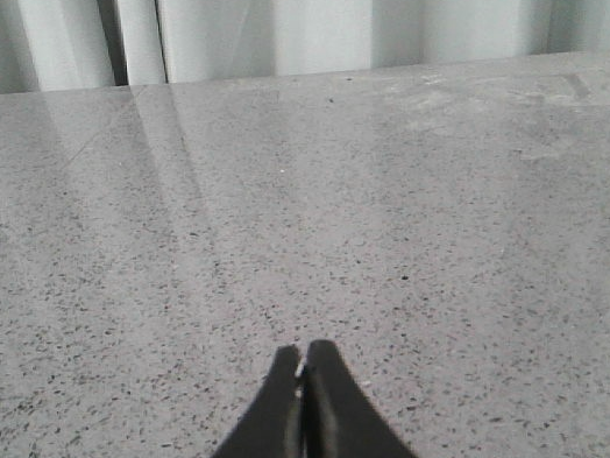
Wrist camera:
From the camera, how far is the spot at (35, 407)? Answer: 0.219 m
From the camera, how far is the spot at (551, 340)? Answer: 0.230 m
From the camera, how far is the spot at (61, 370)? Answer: 0.237 m
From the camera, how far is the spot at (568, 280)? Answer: 0.265 m
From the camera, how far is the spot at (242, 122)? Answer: 0.511 m
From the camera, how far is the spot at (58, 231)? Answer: 0.350 m
